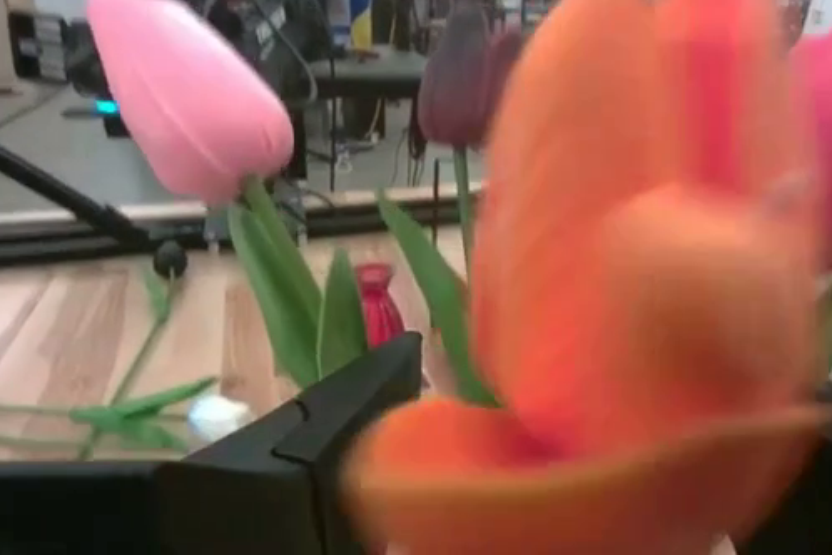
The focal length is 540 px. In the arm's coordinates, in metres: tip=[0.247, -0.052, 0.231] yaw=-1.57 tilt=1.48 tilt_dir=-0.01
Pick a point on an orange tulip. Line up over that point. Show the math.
Orange tulip: at (649, 254)
Where the gripper would land: below the picture
Offset right in the picture: about 0.003 m
Offset up in the picture: about -0.037 m (measured in the arm's xy plane; from this camera angle, the point appears above the landing spot)
Picture right, in the arm's axes = (cos(yaw), sin(yaw)) = (cos(-1.57), sin(-1.57)) = (0.001, -1.000)
Picture up, in the arm's axes = (-sin(yaw), cos(yaw)) = (1.000, 0.001)
Move = offset right * picture right + offset up * picture up = 0.003 * (0.001, -1.000) + (-0.037) * (1.000, 0.001) = (-0.037, -0.003) m
Target = tip + move = (0.247, -0.052) + (-0.037, -0.003) = (0.210, -0.055) m
Length of the move = sqrt((-0.037)^2 + (-0.003)^2) = 0.037 m
Already lined up (within 0.02 m)? 0.037 >= 0.02, so no
